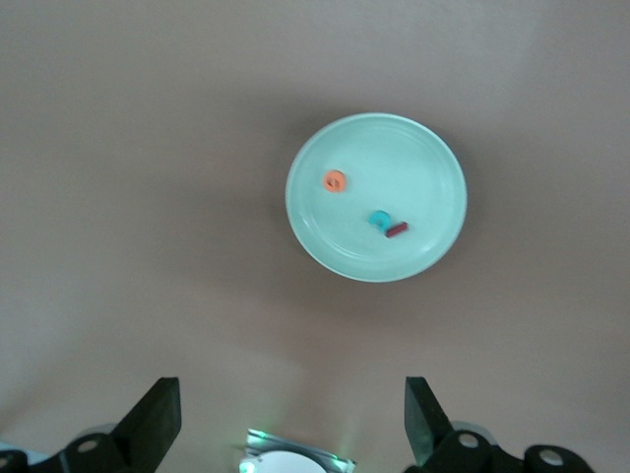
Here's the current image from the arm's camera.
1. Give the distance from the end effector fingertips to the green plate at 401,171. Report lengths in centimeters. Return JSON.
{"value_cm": 31.1}
